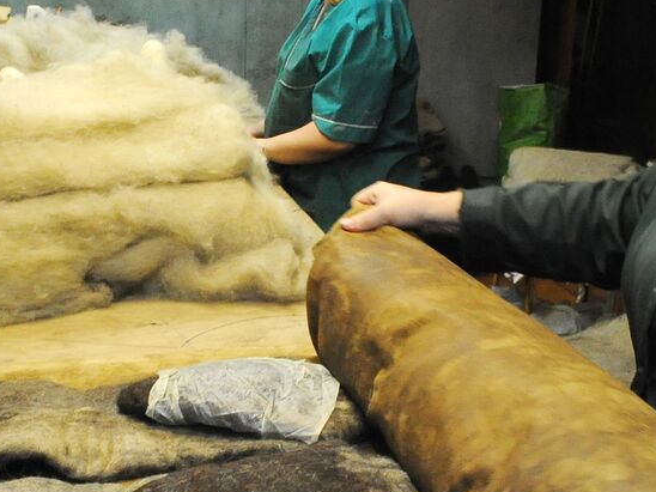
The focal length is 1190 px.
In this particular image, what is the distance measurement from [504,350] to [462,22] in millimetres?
5368

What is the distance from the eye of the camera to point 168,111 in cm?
257

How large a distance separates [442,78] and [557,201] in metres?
4.90

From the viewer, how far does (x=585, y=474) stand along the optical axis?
43.3 inches

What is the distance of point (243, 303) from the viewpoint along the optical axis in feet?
8.47

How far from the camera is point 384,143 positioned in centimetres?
312

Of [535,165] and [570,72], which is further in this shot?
[570,72]

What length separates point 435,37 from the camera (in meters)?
6.53

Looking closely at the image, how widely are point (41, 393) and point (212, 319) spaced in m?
0.75

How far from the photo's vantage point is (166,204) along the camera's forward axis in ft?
8.18

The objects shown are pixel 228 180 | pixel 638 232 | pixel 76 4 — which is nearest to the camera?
pixel 638 232

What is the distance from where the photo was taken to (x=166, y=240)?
254 cm

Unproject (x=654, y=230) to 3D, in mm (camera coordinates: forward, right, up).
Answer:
(1514, 414, 19)

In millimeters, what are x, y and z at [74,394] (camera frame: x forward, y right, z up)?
(1747, -375, -220)

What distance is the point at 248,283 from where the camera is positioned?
258 centimetres

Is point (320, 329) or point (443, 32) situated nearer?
point (320, 329)

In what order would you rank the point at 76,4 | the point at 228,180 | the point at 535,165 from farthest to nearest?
the point at 76,4 → the point at 535,165 → the point at 228,180

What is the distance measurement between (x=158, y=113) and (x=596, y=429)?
1.59 m

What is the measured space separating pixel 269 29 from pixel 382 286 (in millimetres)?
4903

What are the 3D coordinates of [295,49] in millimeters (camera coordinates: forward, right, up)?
(3133, -85, 506)

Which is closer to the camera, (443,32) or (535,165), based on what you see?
(535,165)

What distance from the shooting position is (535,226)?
180cm

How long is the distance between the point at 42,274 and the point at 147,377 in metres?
0.66
